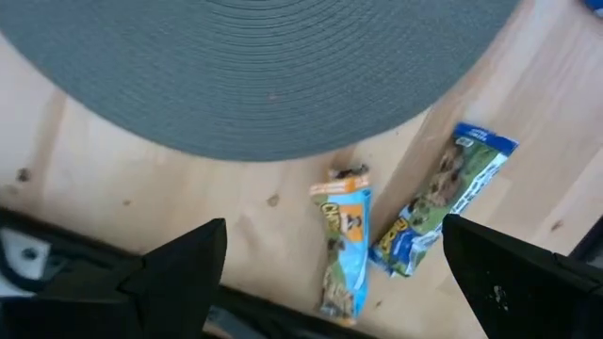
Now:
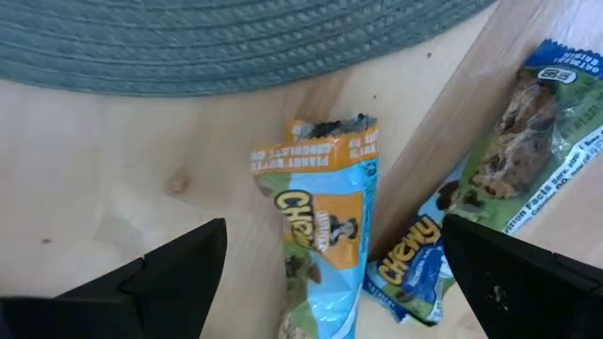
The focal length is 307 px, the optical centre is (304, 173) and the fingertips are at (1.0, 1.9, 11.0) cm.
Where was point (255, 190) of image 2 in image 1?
[311, 203]
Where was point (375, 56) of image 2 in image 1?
[369, 137]
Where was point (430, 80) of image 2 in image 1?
[399, 145]
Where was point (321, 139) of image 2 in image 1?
[342, 178]
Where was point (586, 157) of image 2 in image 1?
[482, 184]
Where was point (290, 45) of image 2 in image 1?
[326, 135]
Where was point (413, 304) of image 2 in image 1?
[397, 265]
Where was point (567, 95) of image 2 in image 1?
[467, 153]
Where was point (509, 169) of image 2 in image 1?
[440, 191]
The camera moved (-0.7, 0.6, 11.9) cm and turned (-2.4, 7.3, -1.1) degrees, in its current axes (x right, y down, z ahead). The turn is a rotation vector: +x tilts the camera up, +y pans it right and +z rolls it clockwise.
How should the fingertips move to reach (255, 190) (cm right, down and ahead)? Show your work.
Match in image 1: (311, 203)
Lens distortion: small, but the point shifts too little to triangulate reliably
Estimated depth: about 12.1 cm
Right of the camera = (x - centre x) * depth / focal length = (255 - 304) * 12.1 / 307 = -1.9 cm
Down from the camera = (y - centre y) * depth / focal length = (190 - 173) * 12.1 / 307 = 0.7 cm
From the fingertips = (right, down, depth) - fingertips = (-1.9, 0.7, 12.1) - (1.0, 1.9, 11.0) = (-2.9, -1.2, 1.1) cm
Is that point where the fingertips would close? maybe
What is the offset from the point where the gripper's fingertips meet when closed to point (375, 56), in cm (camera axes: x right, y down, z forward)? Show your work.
Match in image 1: (369, 137)
Lens distortion: small
With the camera's turn undone = (369, 137) rotated by (2.4, -7.3, 1.1) degrees = (330, 126)
Shift in y = 126 - 56 = 70 px
Pixels from centre = 126 - 173 = -47 px
Depth = (focal length * move down - pixels from centre * move ahead) / shift = (307 * 0.6 - (-47) * 11.9) / 70 = (184.2 - (-559.3)) / 70 = 743.5 / 70 = 10.6 cm
Right of the camera = (x - centre x) * depth / focal length = (375 - 304) * 10.6 / 307 = 2.5 cm
Down from the camera = (y - centre y) * depth / focal length = (56 - 173) * 10.6 / 307 = -4.0 cm
From the fingertips = (right, down, depth) - fingertips = (2.5, -4.0, 10.6) - (1.0, 1.9, 11.0) = (1.5, -5.9, -0.4) cm
Is that point where the fingertips would close? no
